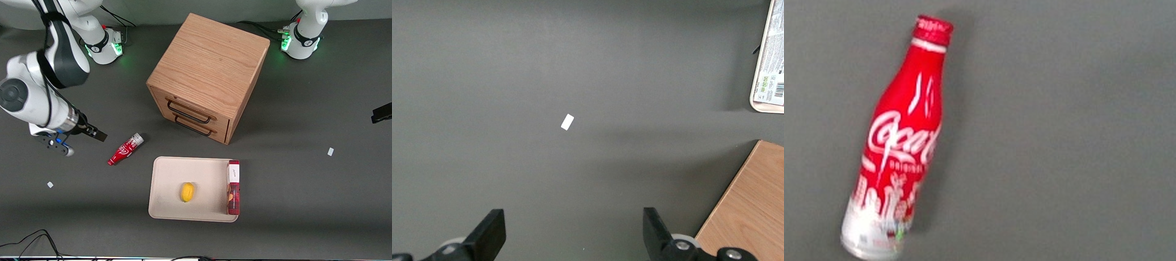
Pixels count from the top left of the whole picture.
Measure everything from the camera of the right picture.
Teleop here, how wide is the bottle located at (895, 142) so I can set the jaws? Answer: Something like 5.0 cm.
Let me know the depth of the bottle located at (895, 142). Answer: Somewhere near 35.7 cm.
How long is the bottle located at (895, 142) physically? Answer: Probably 18.6 cm.
